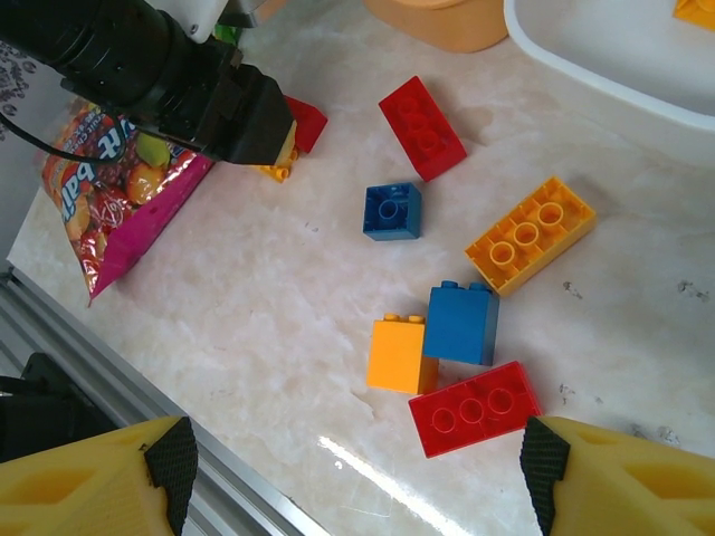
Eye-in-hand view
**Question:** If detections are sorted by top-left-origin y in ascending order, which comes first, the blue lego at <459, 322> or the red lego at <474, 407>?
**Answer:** the blue lego

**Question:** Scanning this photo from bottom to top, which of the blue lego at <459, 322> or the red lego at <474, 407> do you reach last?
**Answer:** the blue lego

